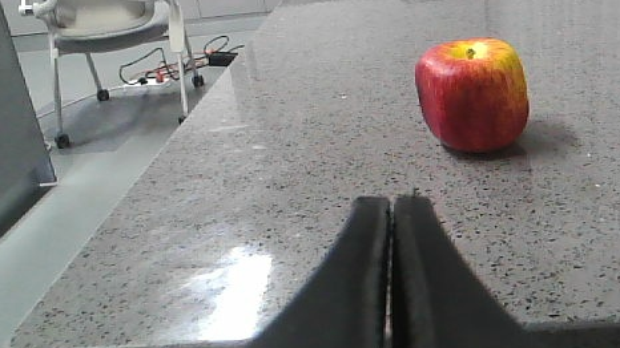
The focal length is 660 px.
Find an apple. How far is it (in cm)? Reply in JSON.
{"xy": [474, 94], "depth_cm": 38.7}
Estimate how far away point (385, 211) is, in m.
0.113
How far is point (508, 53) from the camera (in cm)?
39.9
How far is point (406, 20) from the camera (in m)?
0.743
